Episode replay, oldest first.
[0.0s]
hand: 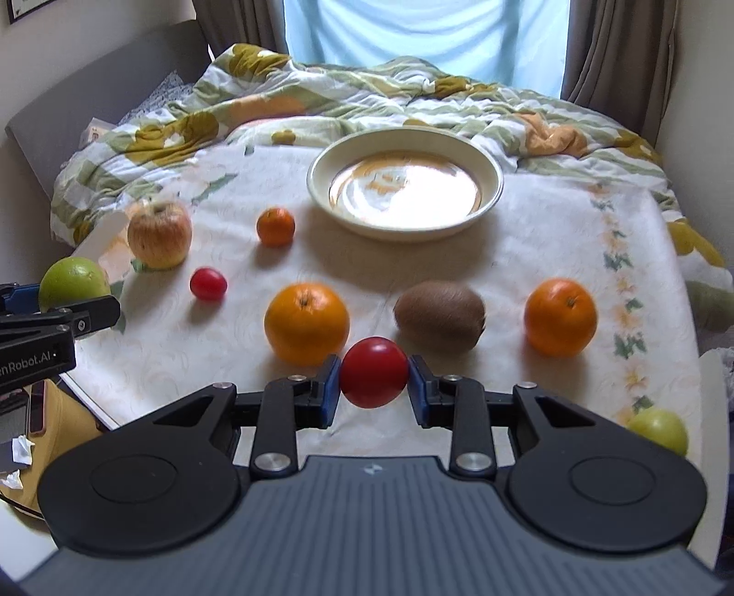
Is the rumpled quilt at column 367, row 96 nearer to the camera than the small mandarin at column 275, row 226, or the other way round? The small mandarin
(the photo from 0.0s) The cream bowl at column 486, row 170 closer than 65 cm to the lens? Yes
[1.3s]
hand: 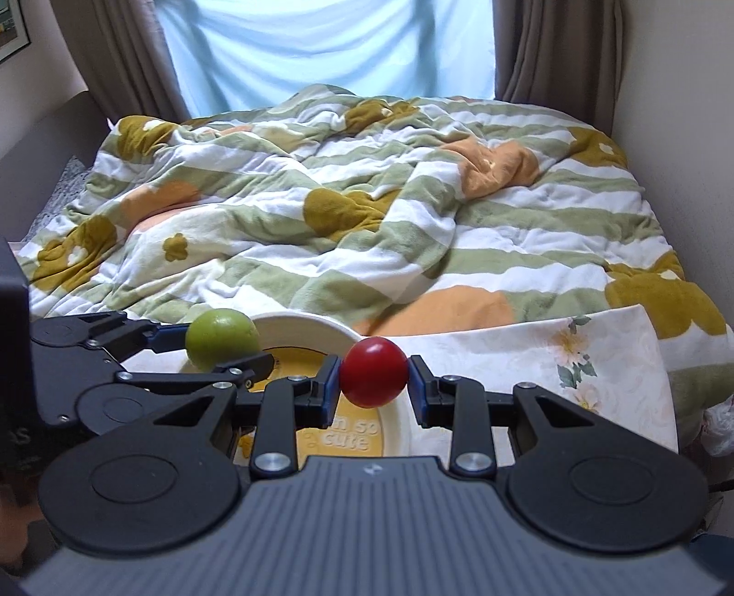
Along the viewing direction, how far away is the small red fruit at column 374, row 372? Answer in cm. 12.6 cm
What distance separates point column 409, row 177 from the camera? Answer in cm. 64.6 cm
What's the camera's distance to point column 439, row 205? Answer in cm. 59.3 cm
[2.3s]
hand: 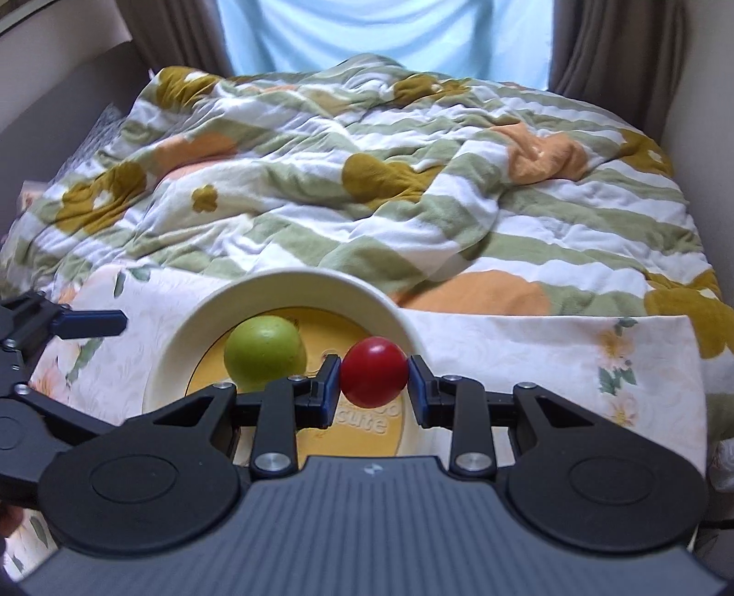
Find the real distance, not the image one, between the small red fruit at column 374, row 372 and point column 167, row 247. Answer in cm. 64.6 cm
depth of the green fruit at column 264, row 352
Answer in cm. 18.9 cm
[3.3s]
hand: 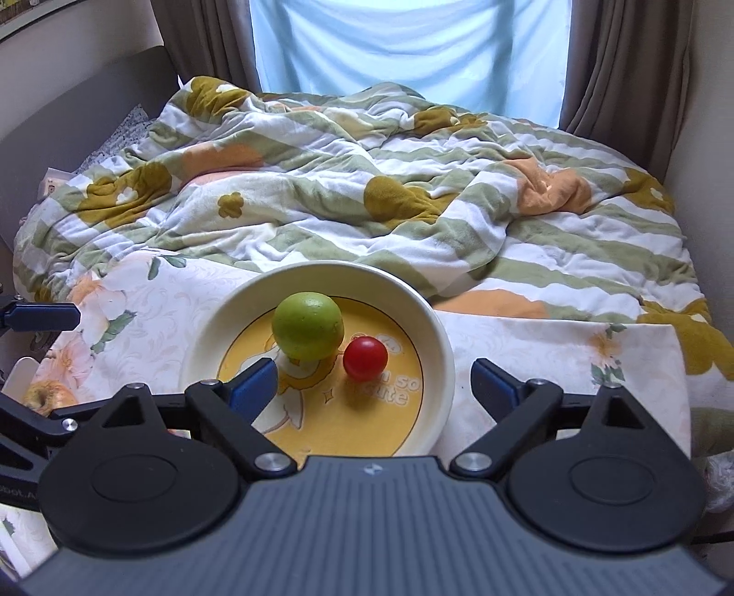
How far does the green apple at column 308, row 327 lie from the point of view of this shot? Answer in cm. 22.6 cm
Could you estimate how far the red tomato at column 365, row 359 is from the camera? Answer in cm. 22.9 cm
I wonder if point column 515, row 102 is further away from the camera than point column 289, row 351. Yes
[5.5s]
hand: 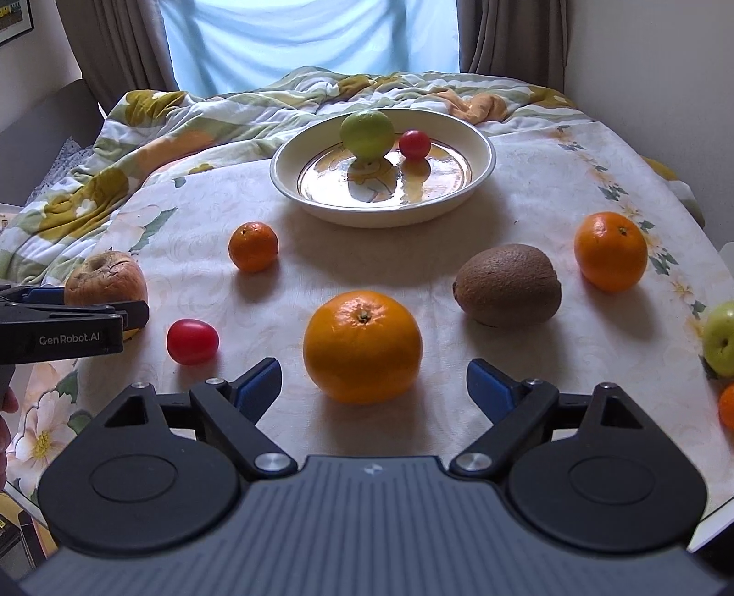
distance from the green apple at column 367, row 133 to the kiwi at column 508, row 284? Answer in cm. 19.3 cm
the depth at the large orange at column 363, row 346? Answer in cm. 14.5 cm
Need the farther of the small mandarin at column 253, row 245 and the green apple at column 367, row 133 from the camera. The green apple
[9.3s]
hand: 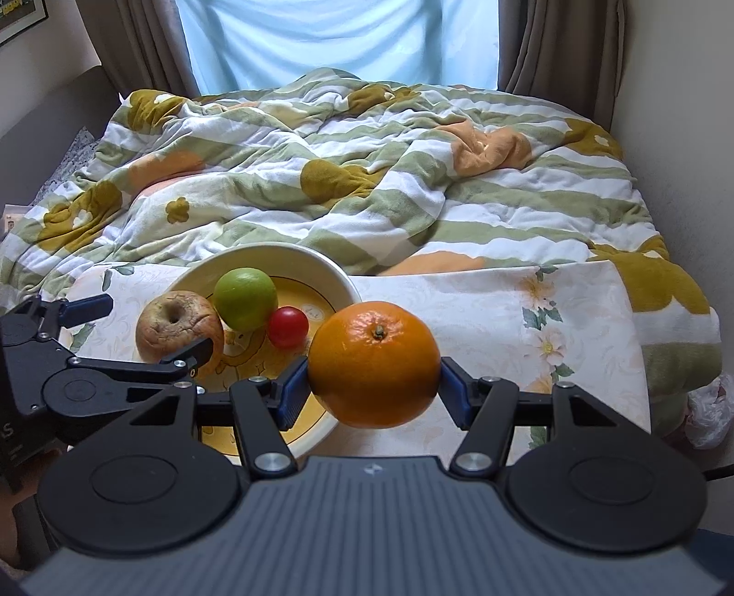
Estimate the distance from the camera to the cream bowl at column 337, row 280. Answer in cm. 25.8 cm
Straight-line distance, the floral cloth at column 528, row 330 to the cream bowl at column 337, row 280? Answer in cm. 15.4 cm
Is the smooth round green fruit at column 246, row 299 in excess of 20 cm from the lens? Yes
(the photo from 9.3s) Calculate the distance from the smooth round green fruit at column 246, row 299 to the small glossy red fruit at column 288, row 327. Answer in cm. 3.7 cm
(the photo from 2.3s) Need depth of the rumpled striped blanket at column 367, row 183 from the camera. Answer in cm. 57.5 cm
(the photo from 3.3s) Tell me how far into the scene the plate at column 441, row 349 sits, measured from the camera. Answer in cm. 22.3 cm
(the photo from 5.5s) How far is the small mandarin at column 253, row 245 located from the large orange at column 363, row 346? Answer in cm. 12.2 cm
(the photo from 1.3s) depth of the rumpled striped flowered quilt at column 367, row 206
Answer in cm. 62.4 cm
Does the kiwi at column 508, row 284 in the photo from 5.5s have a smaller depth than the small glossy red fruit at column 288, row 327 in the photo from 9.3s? Yes
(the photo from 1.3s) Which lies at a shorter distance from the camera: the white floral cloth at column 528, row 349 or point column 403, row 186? The white floral cloth at column 528, row 349
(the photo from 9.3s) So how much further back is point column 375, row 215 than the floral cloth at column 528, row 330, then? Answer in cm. 26.4 cm
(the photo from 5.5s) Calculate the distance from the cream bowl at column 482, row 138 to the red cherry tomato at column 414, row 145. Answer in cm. 6.3 cm
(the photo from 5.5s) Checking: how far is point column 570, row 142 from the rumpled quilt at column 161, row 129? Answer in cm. 102.9 cm
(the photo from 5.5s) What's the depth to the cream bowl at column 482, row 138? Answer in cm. 28.0 cm
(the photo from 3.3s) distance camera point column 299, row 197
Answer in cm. 67.5 cm
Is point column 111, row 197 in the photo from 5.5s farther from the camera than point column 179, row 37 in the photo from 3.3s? No
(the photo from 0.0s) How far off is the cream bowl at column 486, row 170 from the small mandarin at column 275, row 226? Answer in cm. 22.0 cm
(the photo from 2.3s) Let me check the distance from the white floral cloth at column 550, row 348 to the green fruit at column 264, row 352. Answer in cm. 19.8 cm
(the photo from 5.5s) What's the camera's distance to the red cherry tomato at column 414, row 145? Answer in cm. 29.6 cm
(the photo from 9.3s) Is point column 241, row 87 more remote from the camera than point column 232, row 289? Yes
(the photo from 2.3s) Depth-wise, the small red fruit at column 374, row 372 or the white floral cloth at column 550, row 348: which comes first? The small red fruit
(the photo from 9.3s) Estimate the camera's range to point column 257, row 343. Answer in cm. 25.8 cm
